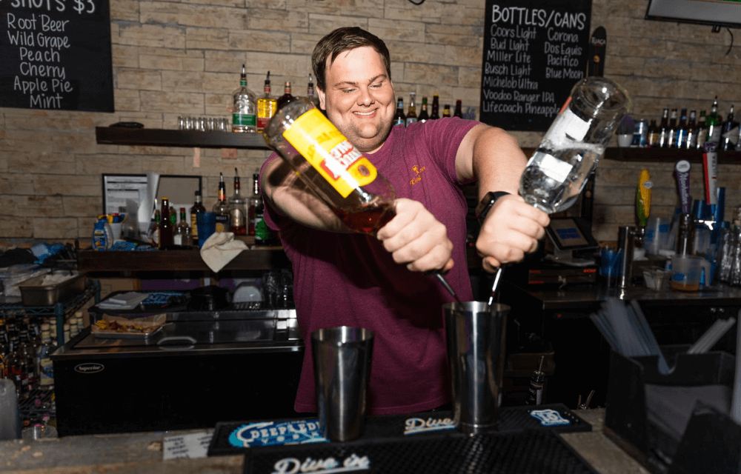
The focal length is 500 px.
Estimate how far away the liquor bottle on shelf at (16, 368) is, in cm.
224.0
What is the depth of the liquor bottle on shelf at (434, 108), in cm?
281.8
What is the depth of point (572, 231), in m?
2.69
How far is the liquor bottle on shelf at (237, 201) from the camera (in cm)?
276.6
